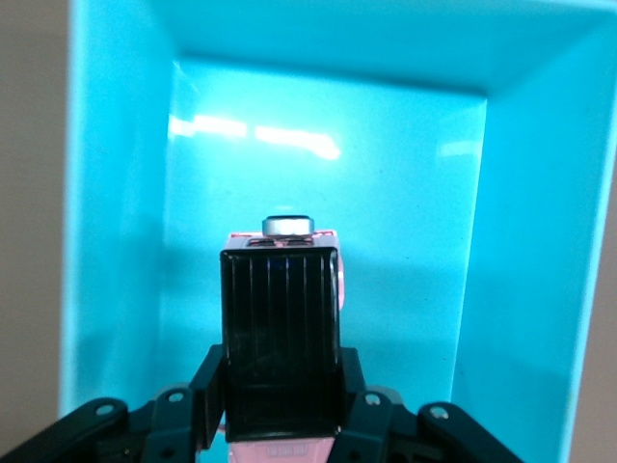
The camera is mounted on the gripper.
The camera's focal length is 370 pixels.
Question: Could you estimate how far the spot at pixel (481, 257) is from the camera, in inches? Tell me briefly.
Answer: Approximately 10.2 inches.

Question: The spot at pixel (223, 278) or the spot at pixel (92, 337): which one is nearer the camera? Tell me briefly.
Answer: The spot at pixel (223, 278) is in front.

Question: Which one is deeper in the image, the spot at pixel (517, 37) or the spot at pixel (163, 351)? Tell me briefly.
Answer: The spot at pixel (163, 351) lies farther out.

Question: How far off is the spot at pixel (211, 352) from whoever took this picture, in inches? Tell me briefly.
Answer: About 5.9 inches.

Question: does the spot at pixel (312, 86) exceed 4.6 inches in distance from the camera
True or false?
Answer: True.

